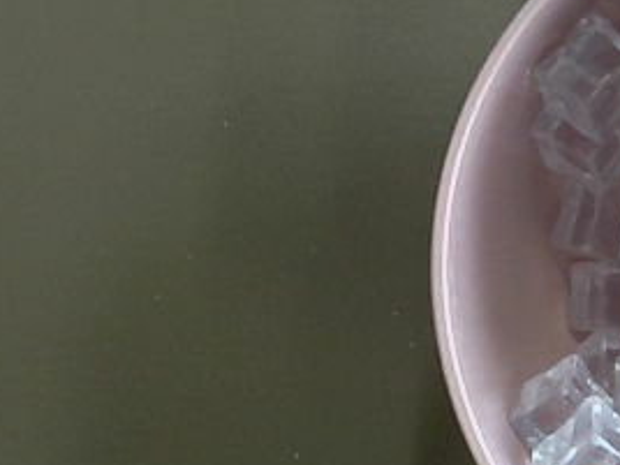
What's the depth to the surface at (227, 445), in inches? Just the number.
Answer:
13.4
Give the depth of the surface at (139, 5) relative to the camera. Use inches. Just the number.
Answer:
14.5
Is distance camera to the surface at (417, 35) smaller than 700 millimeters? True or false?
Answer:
True.
